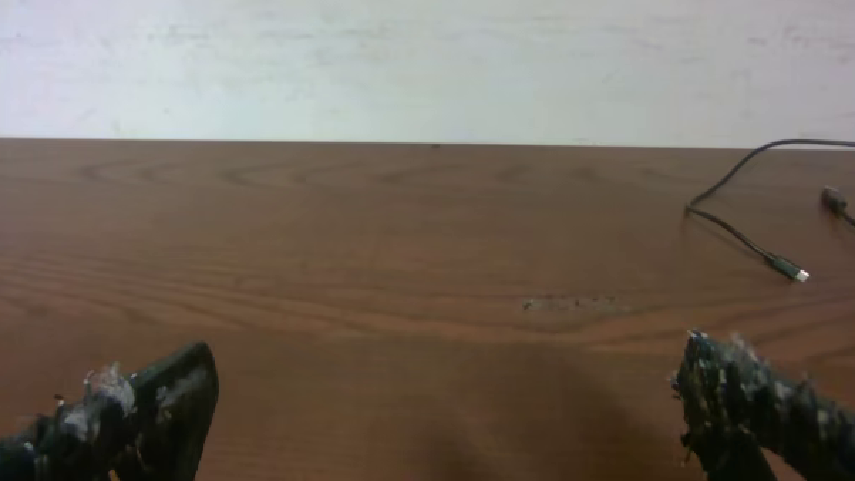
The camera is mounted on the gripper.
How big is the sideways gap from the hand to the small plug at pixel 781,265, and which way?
right by 28.0 cm
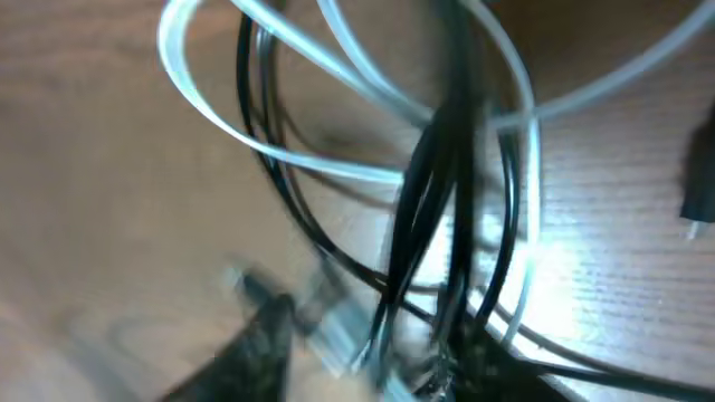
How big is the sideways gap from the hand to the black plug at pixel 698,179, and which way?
right by 10.7 cm
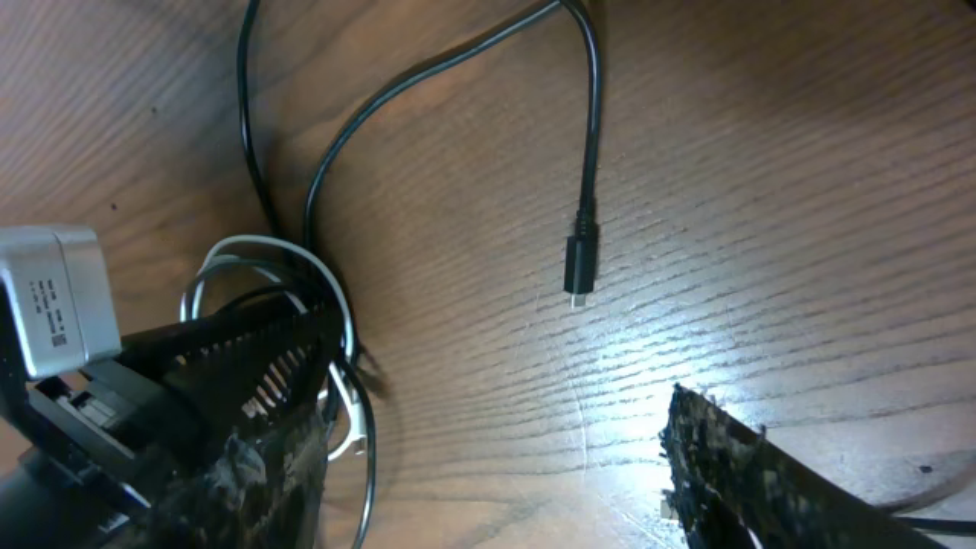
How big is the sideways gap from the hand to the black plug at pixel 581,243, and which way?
right by 3.6 cm
